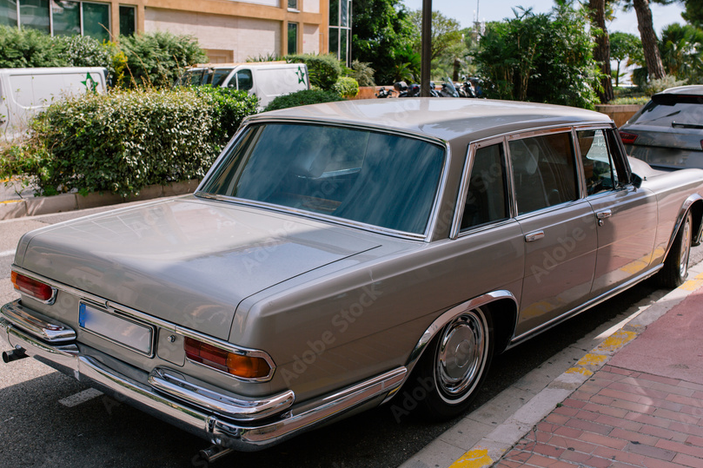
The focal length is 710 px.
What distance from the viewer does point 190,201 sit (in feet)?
13.8

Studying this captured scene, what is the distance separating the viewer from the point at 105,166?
9785 millimetres

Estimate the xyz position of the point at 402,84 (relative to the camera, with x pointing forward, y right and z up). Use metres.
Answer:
(33.29, 2.41, 7.01)

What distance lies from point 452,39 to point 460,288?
193 ft

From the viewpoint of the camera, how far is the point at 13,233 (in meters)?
8.10

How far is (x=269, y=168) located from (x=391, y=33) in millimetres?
41993

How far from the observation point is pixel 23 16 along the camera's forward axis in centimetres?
2334

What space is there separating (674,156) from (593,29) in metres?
6.61

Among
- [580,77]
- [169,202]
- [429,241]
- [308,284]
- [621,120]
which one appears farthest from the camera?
[621,120]

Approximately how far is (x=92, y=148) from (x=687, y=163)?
25.1 ft

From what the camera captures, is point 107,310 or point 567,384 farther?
point 567,384

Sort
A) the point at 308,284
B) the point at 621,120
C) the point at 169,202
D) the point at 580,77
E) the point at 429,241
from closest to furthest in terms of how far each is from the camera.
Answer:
the point at 308,284 → the point at 429,241 → the point at 169,202 → the point at 580,77 → the point at 621,120

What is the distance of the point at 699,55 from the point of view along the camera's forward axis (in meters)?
39.9

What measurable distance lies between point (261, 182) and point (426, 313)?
1314 millimetres

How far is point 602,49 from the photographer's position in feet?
60.0

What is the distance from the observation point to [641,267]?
5.38 meters

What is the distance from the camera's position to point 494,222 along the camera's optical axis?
151 inches

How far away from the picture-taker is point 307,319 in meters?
2.81

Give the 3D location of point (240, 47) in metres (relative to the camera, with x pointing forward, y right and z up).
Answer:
(31.00, -4.82, 8.11)

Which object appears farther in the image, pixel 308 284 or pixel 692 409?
pixel 692 409

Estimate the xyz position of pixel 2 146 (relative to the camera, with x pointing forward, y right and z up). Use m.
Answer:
(9.96, -4.81, 1.21)

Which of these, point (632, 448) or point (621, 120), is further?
point (621, 120)

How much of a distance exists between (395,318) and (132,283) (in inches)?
44.5
